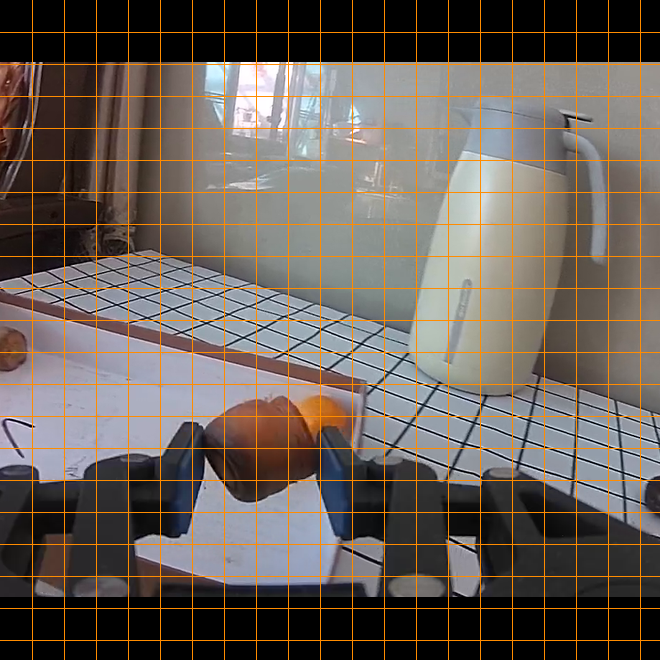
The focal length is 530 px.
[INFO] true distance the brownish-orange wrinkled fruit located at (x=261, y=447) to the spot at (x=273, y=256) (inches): 24.2
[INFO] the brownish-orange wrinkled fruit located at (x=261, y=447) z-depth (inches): 5.2
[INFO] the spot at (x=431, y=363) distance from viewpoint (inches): 20.1
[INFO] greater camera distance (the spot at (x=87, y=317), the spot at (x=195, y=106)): spot at (x=195, y=106)
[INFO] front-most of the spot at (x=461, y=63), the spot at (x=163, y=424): spot at (x=163, y=424)
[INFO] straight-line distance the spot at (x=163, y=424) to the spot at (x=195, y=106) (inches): 21.7
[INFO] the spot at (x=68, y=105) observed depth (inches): 26.7
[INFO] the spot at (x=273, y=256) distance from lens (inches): 28.7
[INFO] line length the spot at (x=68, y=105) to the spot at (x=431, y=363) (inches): 24.6
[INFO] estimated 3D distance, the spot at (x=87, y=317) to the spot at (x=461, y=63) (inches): 19.3
